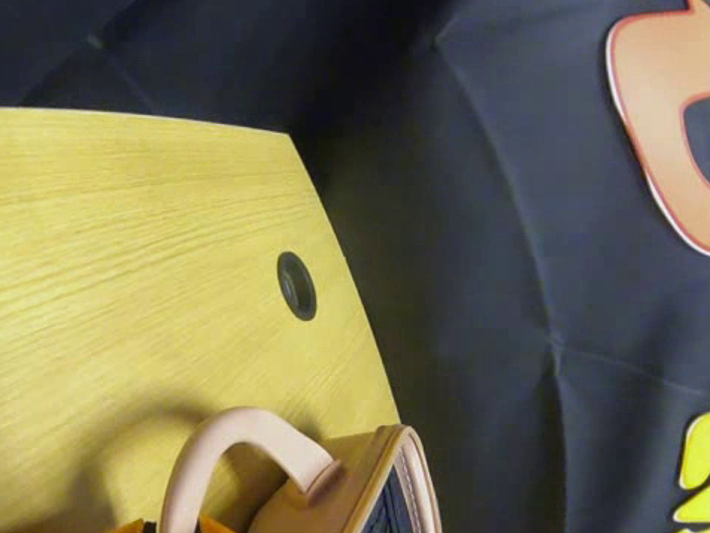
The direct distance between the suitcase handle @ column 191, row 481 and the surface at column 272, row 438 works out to 45 millimeters.
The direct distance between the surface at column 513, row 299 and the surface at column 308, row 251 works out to 204 millimeters.
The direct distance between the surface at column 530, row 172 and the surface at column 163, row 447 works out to 388 millimeters.
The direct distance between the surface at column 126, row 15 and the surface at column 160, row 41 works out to 54 millimeters.
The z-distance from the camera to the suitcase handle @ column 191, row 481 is 121 millimeters.
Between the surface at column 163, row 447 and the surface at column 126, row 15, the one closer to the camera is the surface at column 163, row 447.
